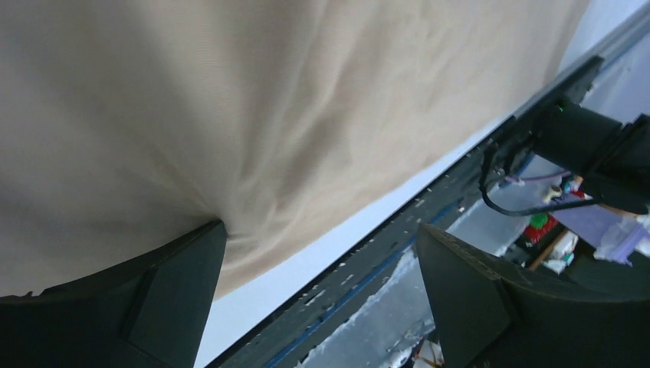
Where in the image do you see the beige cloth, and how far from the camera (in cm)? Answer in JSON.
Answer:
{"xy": [231, 100], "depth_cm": 11.7}

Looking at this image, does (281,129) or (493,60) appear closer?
(281,129)

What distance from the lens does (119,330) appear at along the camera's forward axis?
2.82 inches

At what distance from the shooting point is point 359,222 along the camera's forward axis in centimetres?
23.7

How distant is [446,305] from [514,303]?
4.2 cm

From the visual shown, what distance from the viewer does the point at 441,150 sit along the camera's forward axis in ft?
0.83

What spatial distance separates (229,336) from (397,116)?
174mm

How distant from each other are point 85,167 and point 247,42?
63 mm

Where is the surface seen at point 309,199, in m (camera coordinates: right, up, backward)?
(-0.009, -0.008, -0.181)

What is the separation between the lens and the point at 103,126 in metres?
0.10

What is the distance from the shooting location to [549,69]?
30.1cm

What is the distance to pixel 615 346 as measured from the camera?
51 millimetres

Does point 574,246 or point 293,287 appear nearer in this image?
point 293,287

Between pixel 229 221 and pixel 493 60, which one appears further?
pixel 493 60

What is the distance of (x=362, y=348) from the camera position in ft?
1.41

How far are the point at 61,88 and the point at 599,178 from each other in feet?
1.29

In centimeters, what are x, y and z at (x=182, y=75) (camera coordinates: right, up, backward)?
(-4.4, 3.4, -10.1)

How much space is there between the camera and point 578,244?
285.7 cm
